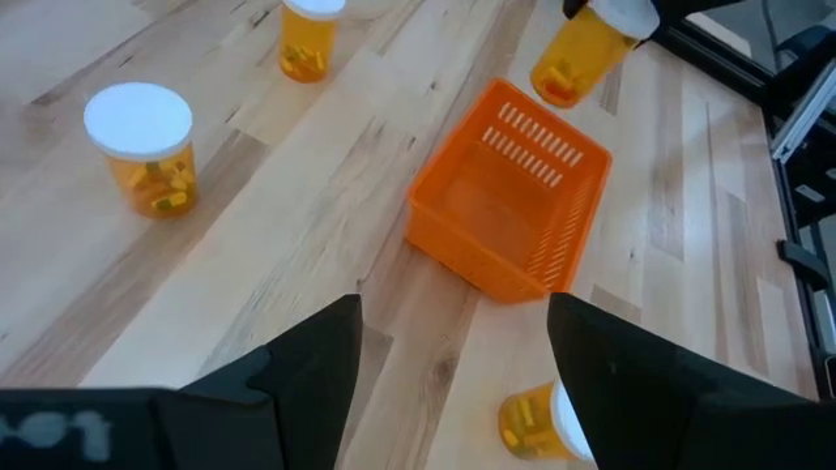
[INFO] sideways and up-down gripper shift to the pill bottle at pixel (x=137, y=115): Left: 147 millimetres, up: 42 millimetres
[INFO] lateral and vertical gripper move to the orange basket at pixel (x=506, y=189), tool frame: Right: 60 millimetres, down: 27 millimetres
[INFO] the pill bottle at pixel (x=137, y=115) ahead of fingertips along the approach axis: 113 millimetres
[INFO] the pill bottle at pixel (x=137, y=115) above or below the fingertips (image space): Above
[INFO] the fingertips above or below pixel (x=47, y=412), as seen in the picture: Above
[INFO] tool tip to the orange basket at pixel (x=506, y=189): 259 millimetres
